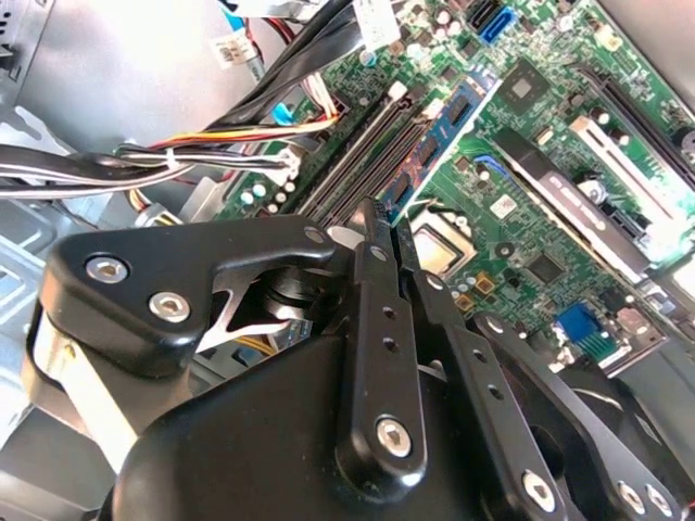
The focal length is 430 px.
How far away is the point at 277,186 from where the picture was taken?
26.3 cm

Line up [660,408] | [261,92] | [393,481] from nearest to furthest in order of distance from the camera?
[393,481], [261,92], [660,408]

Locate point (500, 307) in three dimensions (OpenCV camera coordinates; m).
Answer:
(0.107, 0.035, 0.298)

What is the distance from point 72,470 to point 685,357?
34.8 cm

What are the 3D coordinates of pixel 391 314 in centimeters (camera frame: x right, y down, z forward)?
(1.0, 1.3, 10.0)

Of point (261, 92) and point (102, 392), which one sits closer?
point (102, 392)

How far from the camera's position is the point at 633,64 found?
218 mm

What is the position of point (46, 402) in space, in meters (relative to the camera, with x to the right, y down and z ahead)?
(-0.060, 0.029, 0.085)

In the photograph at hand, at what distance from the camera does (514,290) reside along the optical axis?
0.953 feet

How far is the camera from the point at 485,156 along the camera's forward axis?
0.233m

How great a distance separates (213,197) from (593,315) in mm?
264

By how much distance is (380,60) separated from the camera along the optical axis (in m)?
0.227

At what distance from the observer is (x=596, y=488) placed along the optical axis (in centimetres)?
8.0

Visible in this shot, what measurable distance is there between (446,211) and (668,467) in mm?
167

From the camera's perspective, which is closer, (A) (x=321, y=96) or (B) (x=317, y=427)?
(B) (x=317, y=427)

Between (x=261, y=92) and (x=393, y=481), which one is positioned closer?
(x=393, y=481)

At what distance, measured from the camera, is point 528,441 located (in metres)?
0.077

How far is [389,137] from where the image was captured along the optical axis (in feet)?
0.799

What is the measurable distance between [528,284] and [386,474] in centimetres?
25.6

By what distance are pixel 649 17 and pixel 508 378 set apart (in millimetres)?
201

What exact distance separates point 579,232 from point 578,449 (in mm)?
128

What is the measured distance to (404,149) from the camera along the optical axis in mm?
243

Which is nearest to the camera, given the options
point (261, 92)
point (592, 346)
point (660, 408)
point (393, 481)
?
point (393, 481)
